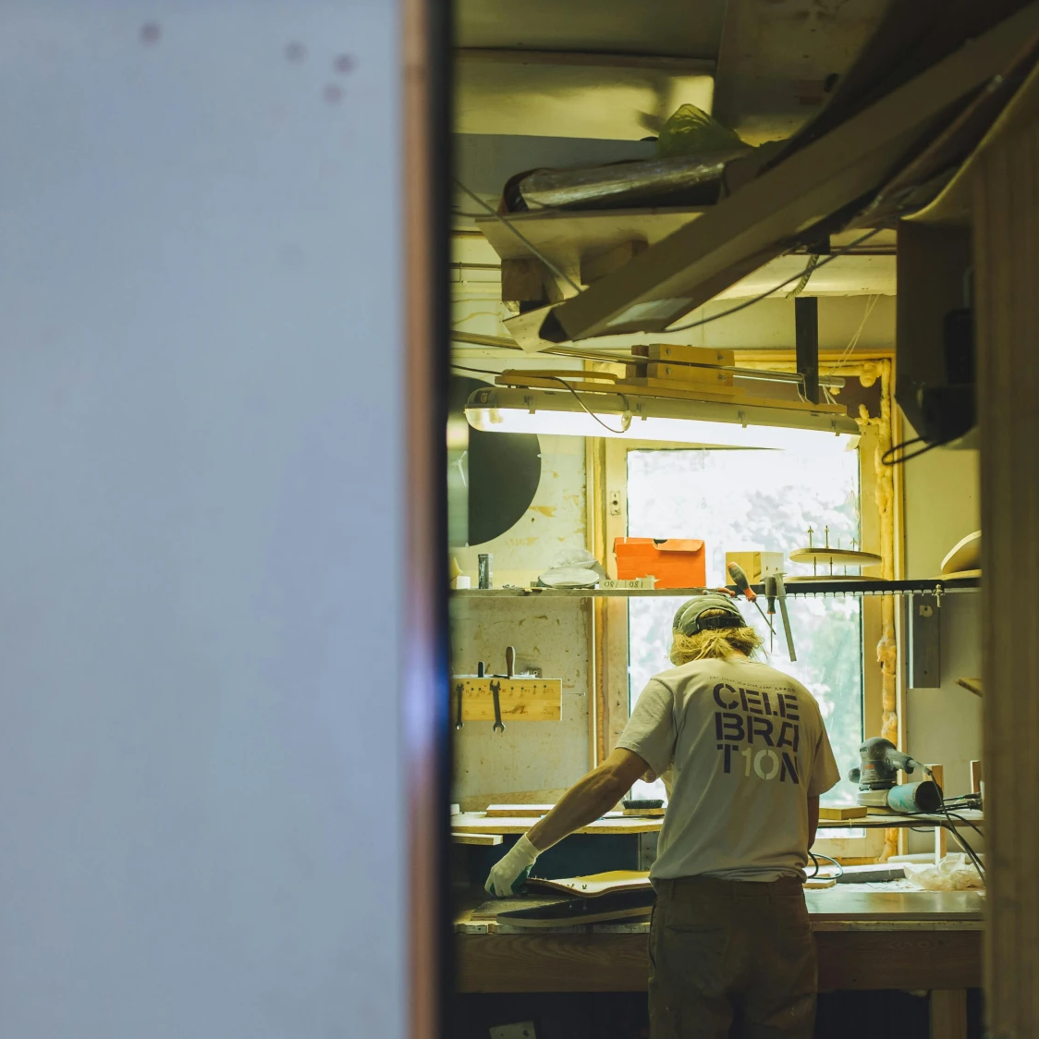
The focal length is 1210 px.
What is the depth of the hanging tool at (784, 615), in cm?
424.6
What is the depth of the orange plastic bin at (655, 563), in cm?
513.7
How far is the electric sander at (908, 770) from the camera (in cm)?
412.5
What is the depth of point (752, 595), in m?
4.396
